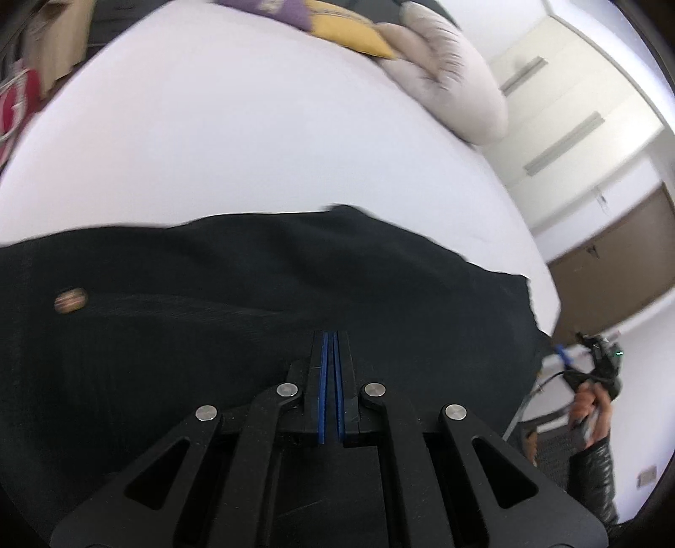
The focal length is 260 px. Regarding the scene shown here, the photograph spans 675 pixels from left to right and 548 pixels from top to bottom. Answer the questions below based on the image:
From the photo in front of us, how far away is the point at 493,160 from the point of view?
2304 mm

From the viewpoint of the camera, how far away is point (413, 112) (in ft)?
2.60

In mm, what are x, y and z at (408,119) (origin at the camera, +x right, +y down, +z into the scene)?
(233, -482, 684)

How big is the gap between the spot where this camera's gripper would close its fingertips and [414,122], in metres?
0.84

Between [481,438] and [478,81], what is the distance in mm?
1429

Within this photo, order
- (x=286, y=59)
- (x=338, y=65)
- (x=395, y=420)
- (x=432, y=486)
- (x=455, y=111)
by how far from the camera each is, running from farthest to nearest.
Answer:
(x=455, y=111) > (x=338, y=65) > (x=286, y=59) > (x=395, y=420) > (x=432, y=486)

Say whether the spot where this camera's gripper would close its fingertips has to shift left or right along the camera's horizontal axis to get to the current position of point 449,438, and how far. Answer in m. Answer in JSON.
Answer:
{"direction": "right", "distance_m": 0.032}

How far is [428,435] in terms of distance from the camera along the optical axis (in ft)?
0.20

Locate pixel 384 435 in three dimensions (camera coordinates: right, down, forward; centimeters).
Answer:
(1.4, 4.4, 6.1)

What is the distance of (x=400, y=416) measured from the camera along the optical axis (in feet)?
0.21

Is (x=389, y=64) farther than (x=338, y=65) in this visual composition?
Yes

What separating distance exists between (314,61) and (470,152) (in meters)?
0.95

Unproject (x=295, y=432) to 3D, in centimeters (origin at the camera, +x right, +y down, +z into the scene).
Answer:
(-1.0, 4.4, 6.3)

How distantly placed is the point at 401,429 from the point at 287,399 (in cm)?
3.5

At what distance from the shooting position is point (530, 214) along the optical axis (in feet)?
7.13

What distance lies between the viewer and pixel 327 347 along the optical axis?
107 mm

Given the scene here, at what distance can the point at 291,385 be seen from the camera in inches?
3.11

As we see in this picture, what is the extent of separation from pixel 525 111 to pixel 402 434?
3.36m

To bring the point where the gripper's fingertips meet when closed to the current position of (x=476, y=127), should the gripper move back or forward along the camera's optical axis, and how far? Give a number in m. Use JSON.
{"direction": "forward", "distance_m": 0.924}

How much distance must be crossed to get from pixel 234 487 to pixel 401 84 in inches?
54.30

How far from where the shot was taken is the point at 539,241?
7.768 feet

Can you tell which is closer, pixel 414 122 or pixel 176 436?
pixel 176 436

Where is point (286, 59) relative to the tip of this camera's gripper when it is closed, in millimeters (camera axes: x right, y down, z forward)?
(-110, -542, 321)

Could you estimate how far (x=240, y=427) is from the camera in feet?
0.21

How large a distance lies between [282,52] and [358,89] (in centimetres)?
23.3

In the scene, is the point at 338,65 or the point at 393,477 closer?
the point at 393,477

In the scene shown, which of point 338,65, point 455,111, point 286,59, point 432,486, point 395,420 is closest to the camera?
point 432,486
